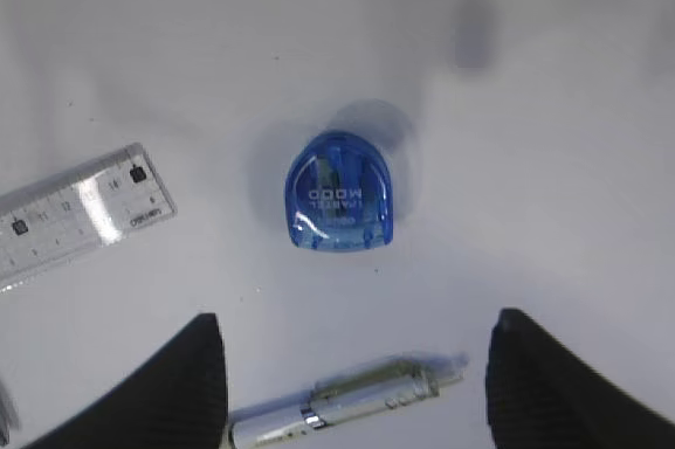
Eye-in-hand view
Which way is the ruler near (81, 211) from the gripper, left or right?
left
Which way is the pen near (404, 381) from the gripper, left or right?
right
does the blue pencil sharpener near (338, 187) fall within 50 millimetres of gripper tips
No.
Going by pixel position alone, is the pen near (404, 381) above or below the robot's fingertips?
Below.
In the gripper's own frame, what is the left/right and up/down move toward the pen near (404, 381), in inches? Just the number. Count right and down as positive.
[0.8, 3.1]
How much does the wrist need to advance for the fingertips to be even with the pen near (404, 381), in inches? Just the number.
2.8
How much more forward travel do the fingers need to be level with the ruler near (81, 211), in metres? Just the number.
0.101
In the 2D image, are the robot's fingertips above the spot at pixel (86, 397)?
Yes.
